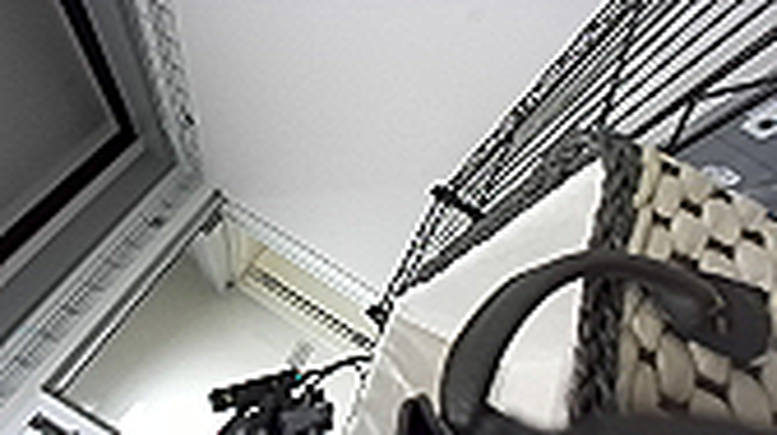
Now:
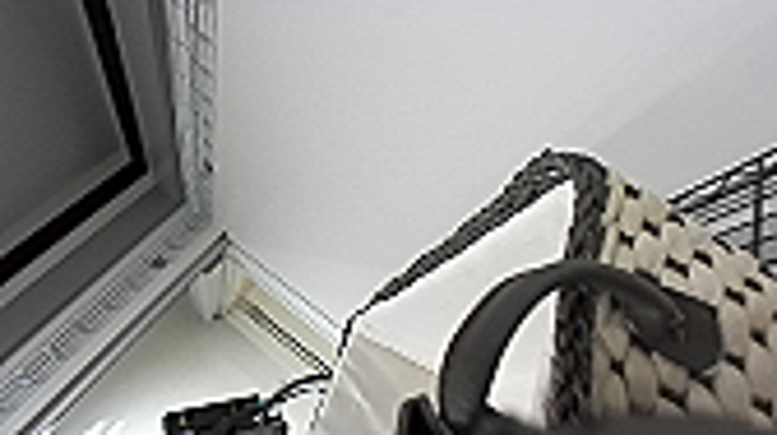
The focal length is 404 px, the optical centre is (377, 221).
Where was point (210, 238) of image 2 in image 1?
[204, 195]
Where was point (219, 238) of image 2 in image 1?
[213, 195]
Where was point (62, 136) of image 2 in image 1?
[48, 107]
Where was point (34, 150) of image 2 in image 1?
[23, 121]
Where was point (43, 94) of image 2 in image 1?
[22, 63]
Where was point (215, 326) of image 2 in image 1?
[229, 295]
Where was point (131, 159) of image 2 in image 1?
[119, 127]
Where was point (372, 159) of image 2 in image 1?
[328, 67]
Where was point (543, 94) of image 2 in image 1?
out of view
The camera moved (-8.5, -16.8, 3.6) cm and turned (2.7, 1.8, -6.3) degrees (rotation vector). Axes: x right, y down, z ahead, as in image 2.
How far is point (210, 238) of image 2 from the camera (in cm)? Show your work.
Same point in image 1: (204, 195)
Lens distortion: small
Corrected for the turn = (204, 195) rotated by (-2.7, -1.8, 6.3) degrees = (192, 194)
Shift in y = 194 - 238 = -44 px
Pixels from centre = 194 - 221 = -27 px
Depth = (focal length × move down - pixels from centre × move ahead) / shift = (404 × (-16.8) - (-27) × 3.6) / (-44) = (-6787.2 - (-97.2)) / (-44) = -6690 / (-44) = 152.0 cm
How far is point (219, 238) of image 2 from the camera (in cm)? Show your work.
Same point in image 1: (213, 195)
Lens distortion: small
Corrected for the turn = (213, 195) rotated by (-2.7, -1.8, 6.3) degrees = (201, 195)
Shift in y = 195 - 238 = -43 px
Pixels from centre = 195 - 221 = -26 px
Depth = (focal length × move down - pixels from centre × move ahead) / shift = (404 × (-16.8) - (-26) × 3.6) / (-43) = (-6787.2 - (-93.6)) / (-43) = -6693.6 / (-43) = 155.7 cm
